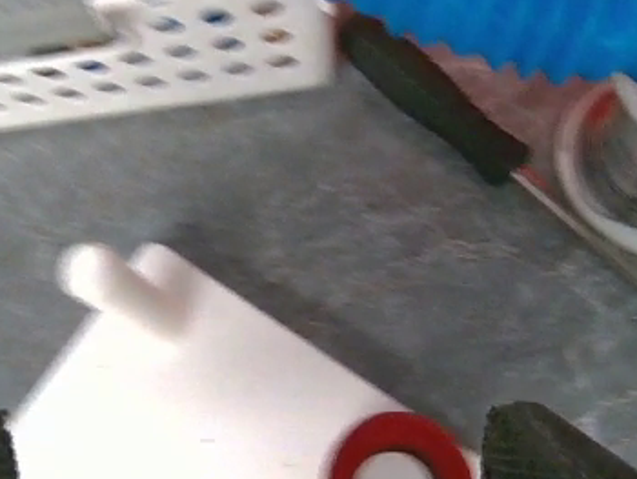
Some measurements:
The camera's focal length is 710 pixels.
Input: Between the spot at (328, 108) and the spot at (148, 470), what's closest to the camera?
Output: spot at (148, 470)
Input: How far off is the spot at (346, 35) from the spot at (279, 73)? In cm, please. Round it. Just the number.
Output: 3
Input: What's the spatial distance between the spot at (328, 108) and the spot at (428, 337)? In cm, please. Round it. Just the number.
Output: 8
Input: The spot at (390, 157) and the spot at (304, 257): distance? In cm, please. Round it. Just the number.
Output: 4
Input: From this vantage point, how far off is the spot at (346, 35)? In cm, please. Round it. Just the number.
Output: 23
